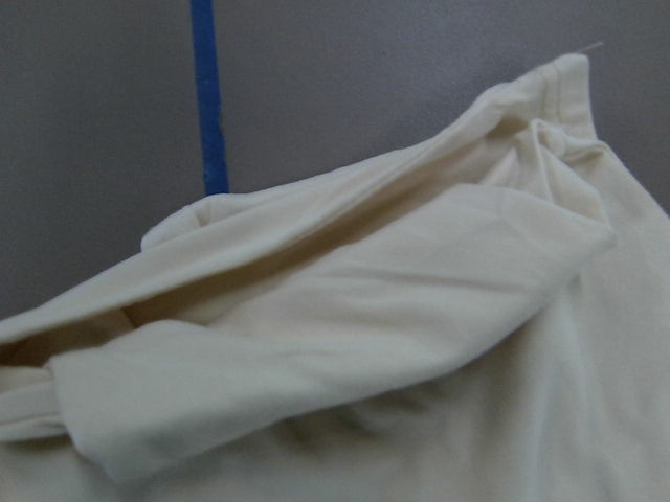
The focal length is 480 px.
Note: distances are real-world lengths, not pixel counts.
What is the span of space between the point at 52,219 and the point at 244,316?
0.313 feet

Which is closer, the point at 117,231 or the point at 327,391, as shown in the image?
the point at 327,391

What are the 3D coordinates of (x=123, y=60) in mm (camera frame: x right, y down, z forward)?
(-94, -83, 212)

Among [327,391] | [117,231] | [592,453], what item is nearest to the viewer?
[327,391]

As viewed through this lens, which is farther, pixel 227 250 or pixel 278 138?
pixel 278 138

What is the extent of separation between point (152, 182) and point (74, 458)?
0.348 feet

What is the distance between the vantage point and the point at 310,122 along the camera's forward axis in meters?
0.205

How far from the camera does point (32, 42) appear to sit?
215 mm

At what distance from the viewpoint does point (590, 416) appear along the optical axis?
0.174 metres

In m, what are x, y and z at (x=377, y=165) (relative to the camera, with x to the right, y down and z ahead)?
(0.016, -0.032, 0.184)

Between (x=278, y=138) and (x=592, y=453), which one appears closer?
(x=592, y=453)

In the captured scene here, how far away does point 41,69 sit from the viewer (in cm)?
21.2

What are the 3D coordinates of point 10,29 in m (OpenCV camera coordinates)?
(-0.147, -0.099, 0.217)

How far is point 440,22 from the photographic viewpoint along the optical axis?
21.2 cm

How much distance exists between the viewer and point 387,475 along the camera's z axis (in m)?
0.171

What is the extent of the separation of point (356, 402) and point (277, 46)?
0.152 meters

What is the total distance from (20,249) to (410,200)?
159 millimetres

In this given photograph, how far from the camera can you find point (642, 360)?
0.574 feet

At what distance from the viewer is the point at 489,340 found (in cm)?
14.6

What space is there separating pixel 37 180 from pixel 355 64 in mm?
143

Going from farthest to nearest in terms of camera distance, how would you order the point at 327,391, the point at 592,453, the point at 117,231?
the point at 117,231, the point at 592,453, the point at 327,391

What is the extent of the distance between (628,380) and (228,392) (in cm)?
14.2

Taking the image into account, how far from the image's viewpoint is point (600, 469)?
16.9 cm
